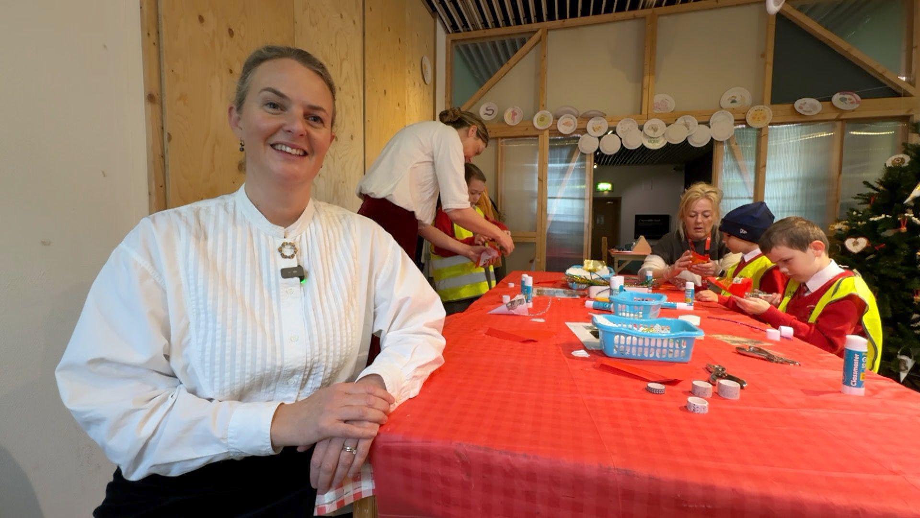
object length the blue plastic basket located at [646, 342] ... 21.9 centimeters
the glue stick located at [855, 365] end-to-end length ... 10.7 centimeters
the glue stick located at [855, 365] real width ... 3.8 centimeters
